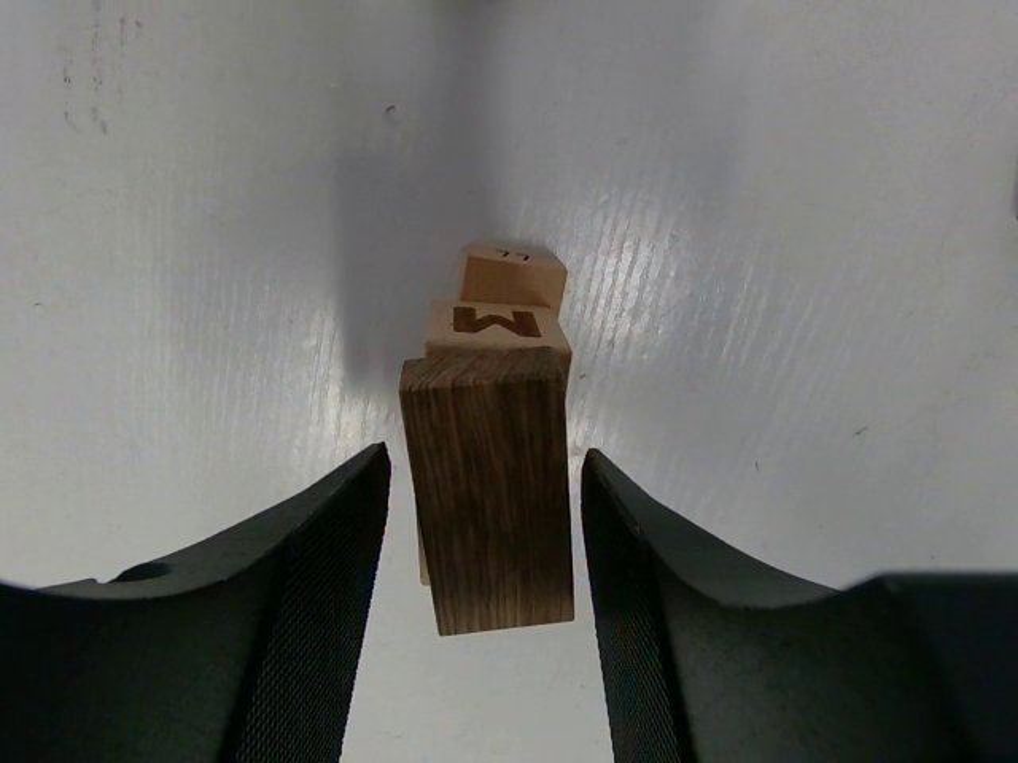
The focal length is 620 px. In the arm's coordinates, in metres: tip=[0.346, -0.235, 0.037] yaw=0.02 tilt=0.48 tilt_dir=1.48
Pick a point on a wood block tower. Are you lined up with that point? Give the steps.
Wood block tower: at (477, 398)
Going straight down, the gripper lands at: (481, 459)
Offset right in the image ~ -0.001 m
Offset up in the image ~ 0.029 m
Image right, in the arm's axes = (cos(yaw), sin(yaw)) = (cos(0.02), sin(0.02)) = (1.000, 0.020)
Image up, in the arm's axes = (-sin(yaw), cos(yaw)) = (-0.020, 1.000)
Move = offset right * image right + offset up * image up = -0.001 * (1.000, 0.020) + 0.029 * (-0.020, 1.000) = (-0.002, 0.029) m
Target = tip + move = (0.346, -0.235) + (-0.002, 0.029) = (0.344, -0.206) m
Distance to move = sqrt((-0.002)**2 + 0.029**2) = 0.029 m
Lined up (within 0.02 m)? 0.029 >= 0.02, so no
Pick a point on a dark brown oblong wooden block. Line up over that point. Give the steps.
Dark brown oblong wooden block: at (487, 493)
Going straight down, the gripper lands at: (481, 459)
Offset right in the image ~ 0.000 m
Offset up in the image ~ 0.009 m, ignoring height (the point only appears below the landing spot because of the viewpoint)
Image right, in the arm's axes = (cos(yaw), sin(yaw)) = (cos(0.02), sin(0.02)) = (1.000, 0.020)
Image up, in the arm's axes = (-sin(yaw), cos(yaw)) = (-0.020, 1.000)
Move = offset right * image right + offset up * image up = 0.000 * (1.000, 0.020) + 0.009 * (-0.020, 1.000) = (0.000, 0.009) m
Target = tip + move = (0.346, -0.235) + (0.000, 0.009) = (0.346, -0.226) m
Distance to move = sqrt(0.000**2 + 0.009**2) = 0.009 m
Lined up already (within 0.02 m)? 0.009 < 0.02, so yes
